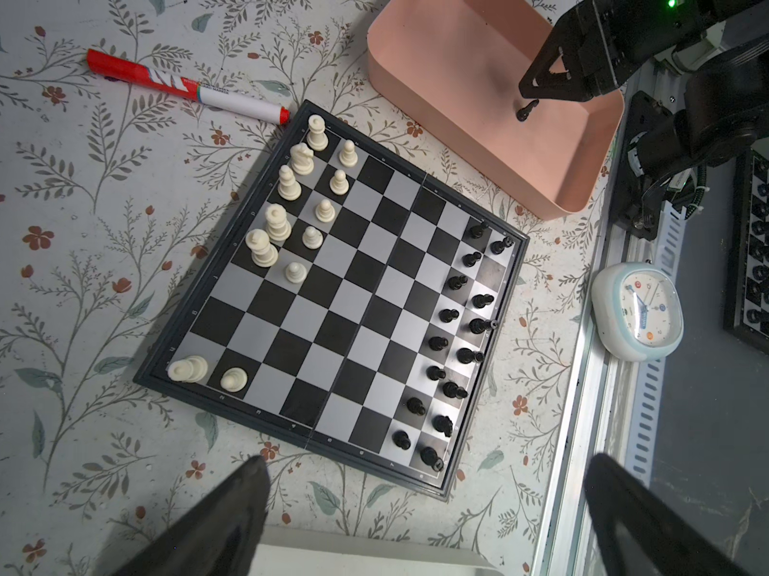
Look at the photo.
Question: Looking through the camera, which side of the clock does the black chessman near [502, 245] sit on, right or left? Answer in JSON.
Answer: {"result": "left"}

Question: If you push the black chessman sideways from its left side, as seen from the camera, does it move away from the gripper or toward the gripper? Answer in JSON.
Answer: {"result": "away from the gripper"}

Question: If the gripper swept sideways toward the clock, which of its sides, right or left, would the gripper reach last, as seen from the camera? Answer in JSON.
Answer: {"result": "right"}

